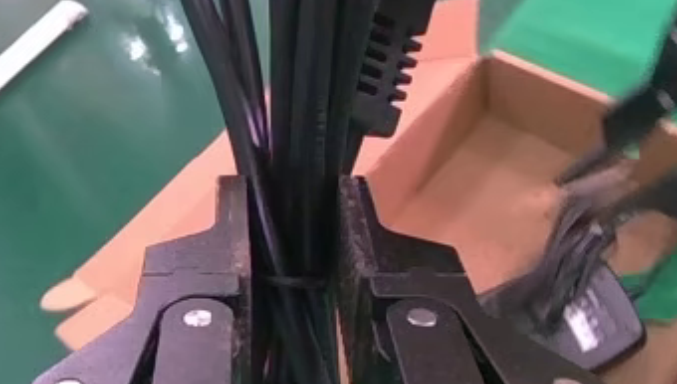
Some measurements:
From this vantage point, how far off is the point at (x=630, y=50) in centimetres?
55.8 cm
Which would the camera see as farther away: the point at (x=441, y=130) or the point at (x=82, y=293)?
The point at (x=82, y=293)
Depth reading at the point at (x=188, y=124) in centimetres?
158.8 cm
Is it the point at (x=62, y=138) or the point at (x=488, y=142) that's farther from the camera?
The point at (x=62, y=138)
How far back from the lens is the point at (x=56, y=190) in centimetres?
154.6 cm
